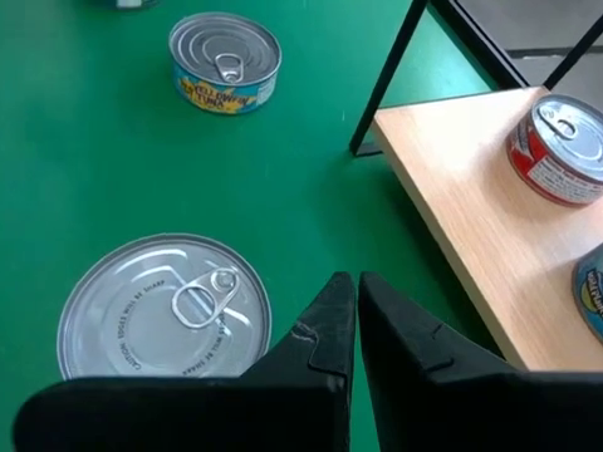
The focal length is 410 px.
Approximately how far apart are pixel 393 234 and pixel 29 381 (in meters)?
0.24

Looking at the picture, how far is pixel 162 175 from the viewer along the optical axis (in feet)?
0.95

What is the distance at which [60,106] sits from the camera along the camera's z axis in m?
0.30

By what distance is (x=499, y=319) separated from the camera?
9.12 inches

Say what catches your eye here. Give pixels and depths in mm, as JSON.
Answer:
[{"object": "upright can", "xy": [166, 313], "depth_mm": 183}]

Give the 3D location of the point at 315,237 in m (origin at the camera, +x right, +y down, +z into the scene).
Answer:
(0.011, 0.008, 0.288)

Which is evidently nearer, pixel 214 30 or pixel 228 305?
pixel 228 305

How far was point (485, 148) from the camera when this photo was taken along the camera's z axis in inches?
11.88

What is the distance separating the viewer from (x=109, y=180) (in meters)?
0.28

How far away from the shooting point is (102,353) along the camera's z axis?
0.17 meters

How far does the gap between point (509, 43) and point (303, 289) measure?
7.801ft

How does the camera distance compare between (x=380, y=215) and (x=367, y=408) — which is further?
(x=380, y=215)

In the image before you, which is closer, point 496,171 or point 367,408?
point 367,408

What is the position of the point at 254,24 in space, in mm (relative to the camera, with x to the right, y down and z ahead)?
(-38, -166, 336)

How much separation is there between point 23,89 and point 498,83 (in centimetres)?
43.7

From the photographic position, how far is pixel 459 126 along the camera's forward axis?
30.9 cm

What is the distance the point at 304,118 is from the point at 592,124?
0.737 feet

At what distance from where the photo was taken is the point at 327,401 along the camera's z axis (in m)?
0.03
